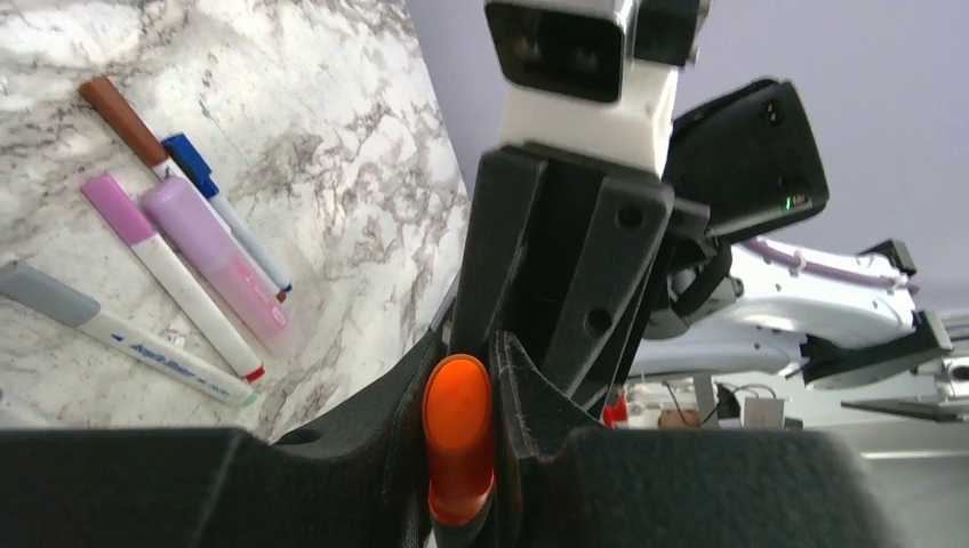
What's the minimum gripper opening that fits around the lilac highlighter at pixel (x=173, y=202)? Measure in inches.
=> 0.8 inches
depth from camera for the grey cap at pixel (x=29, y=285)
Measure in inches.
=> 7.0 inches
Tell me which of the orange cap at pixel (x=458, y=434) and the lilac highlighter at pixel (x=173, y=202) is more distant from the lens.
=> The lilac highlighter
